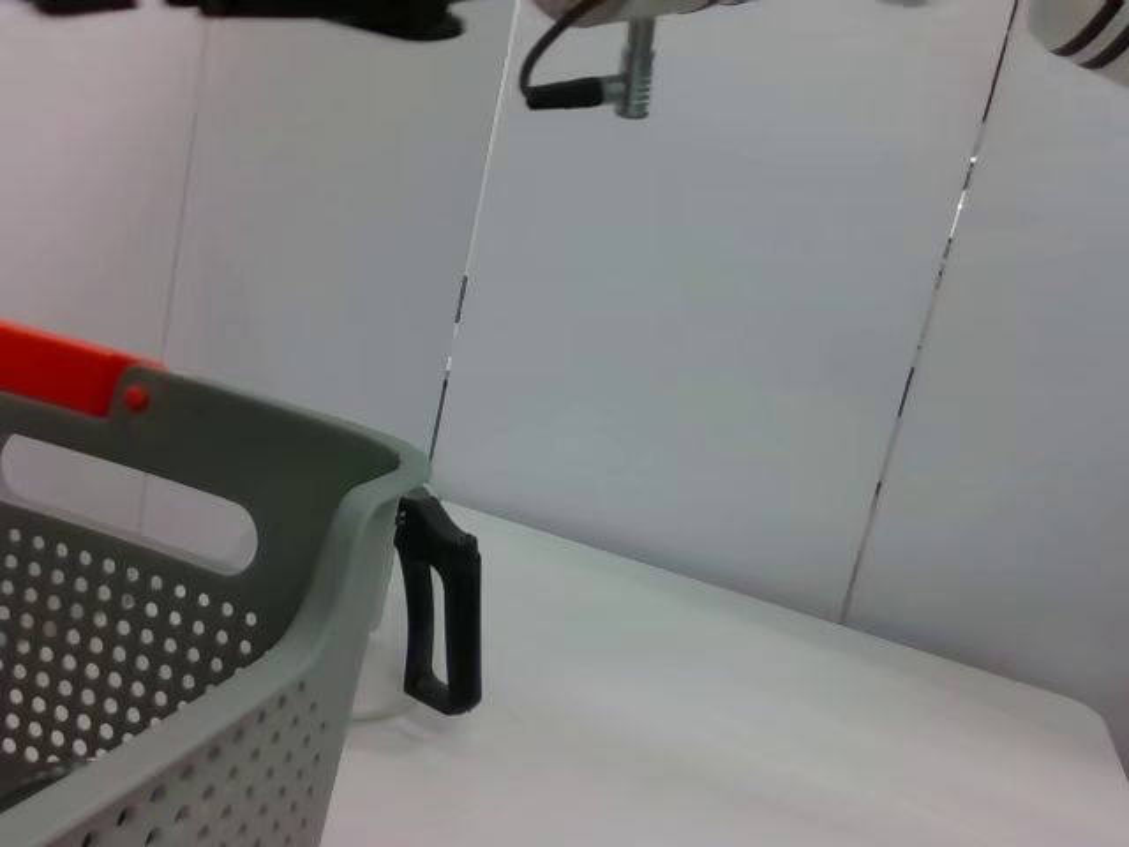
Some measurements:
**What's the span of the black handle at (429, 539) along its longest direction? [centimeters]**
11.0

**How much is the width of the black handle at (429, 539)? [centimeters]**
3.9

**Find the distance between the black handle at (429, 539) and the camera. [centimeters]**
52.9

